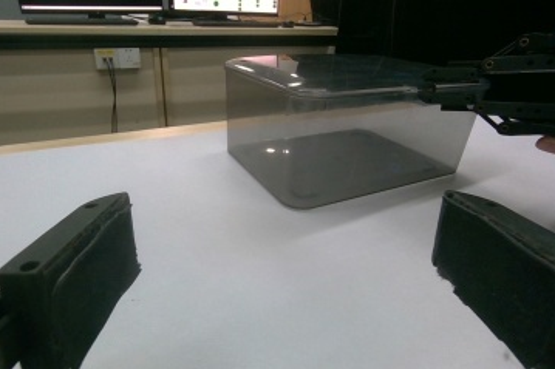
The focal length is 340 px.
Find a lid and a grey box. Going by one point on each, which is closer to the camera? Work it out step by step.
Lid: pixel (313, 74), depth: about 30.7 cm
Grey box: pixel (337, 138), depth: about 27.3 cm
Depths: 27.3 < 30.7
Closer: grey box
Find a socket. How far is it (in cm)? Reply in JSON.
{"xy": [125, 57], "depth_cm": 133.0}
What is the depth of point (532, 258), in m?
0.066
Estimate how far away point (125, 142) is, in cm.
41.9
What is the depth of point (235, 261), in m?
0.236
